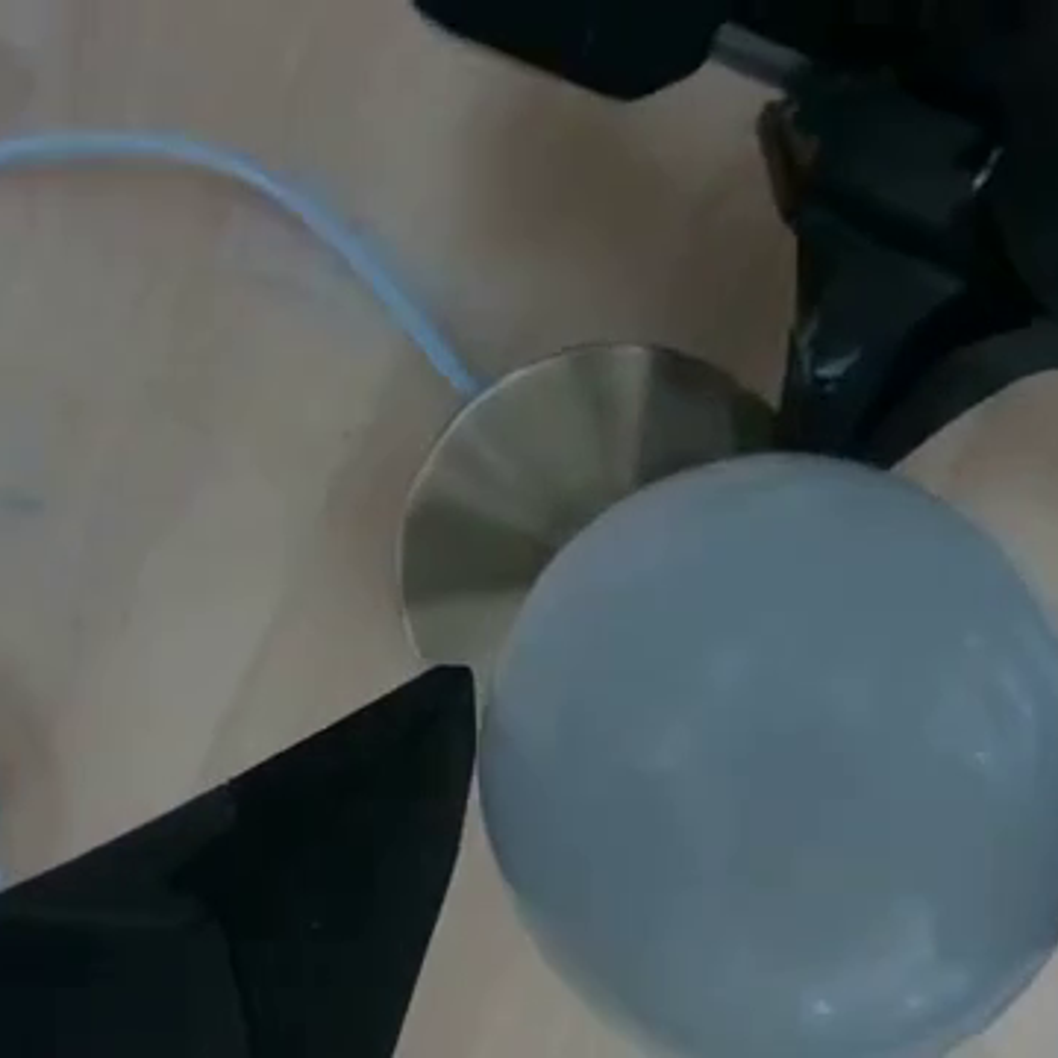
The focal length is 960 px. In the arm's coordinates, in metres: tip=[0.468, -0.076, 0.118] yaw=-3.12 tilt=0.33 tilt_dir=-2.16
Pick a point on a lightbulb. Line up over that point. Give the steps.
Lightbulb: at (789, 759)
Going straight down, the gripper lands at: (756, 696)
Error right in the image ≈ -0.005 m (as if seen from straight overhead; perspective puts the point's pixel right of the landing spot)
Error up in the image ≈ 0.001 m
Image right, in the arm's axes = (cos(yaw), sin(yaw)) = (cos(-3.12), sin(-3.12)) = (-1.000, -0.022)
Image up, in the arm's axes = (-sin(yaw), cos(yaw)) = (0.022, -1.000)
Move = error right × image right + error up × image up = -0.005 × (-1.000, -0.022) + 0.001 × (0.022, -1.000) = (0.005, -0.001) m
New position = tip + move = (0.468, -0.076) + (0.005, -0.001) = (0.473, -0.077) m
Length of the move = √(0.005² + (-0.001)²) = 0.005 m
Lined up before the move (within 0.02 m)? 0.005 < 0.02, so yes
